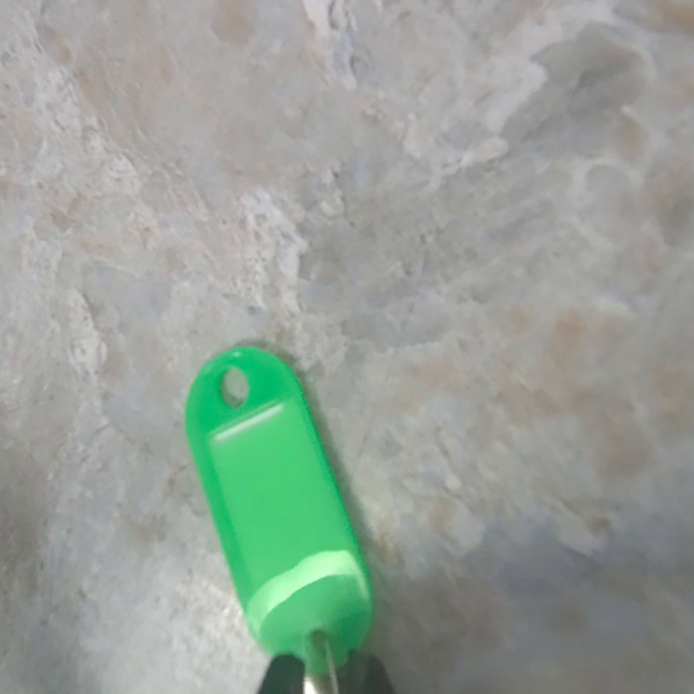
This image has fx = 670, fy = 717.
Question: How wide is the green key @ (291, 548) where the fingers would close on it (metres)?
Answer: That'd be about 0.020 m.

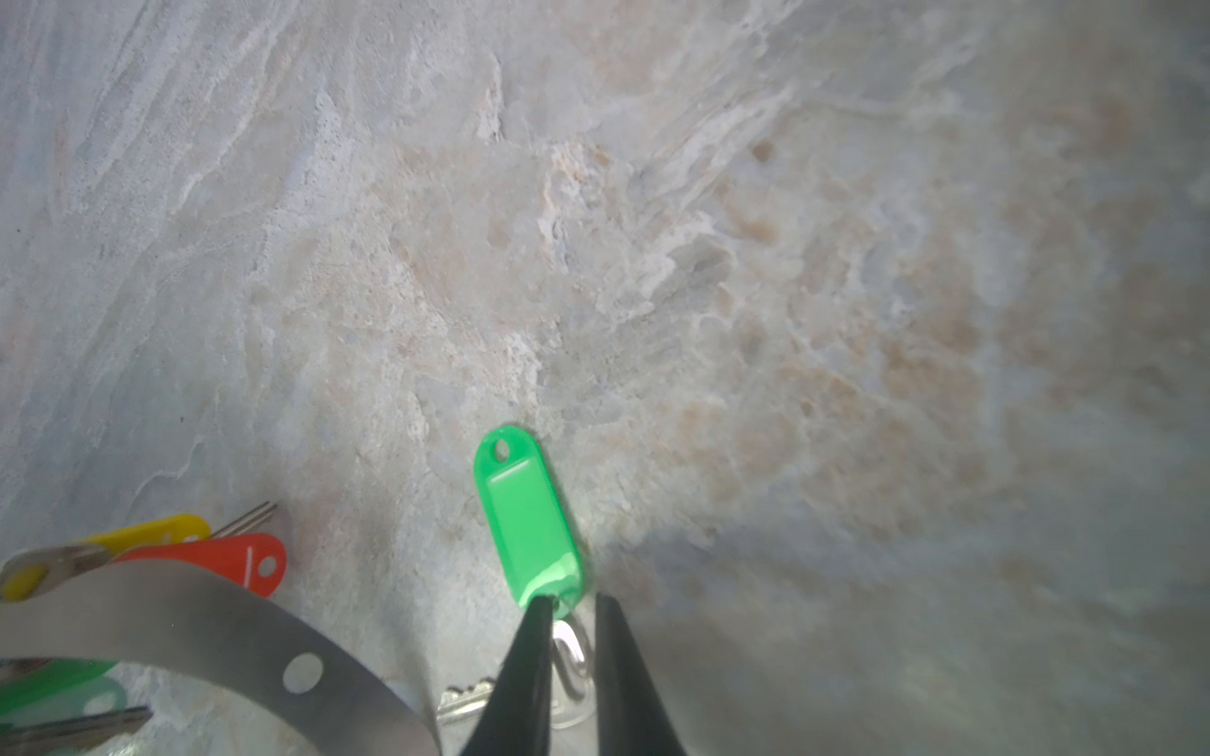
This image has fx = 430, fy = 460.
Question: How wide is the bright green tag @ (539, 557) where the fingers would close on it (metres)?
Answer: That'd be about 0.021 m.

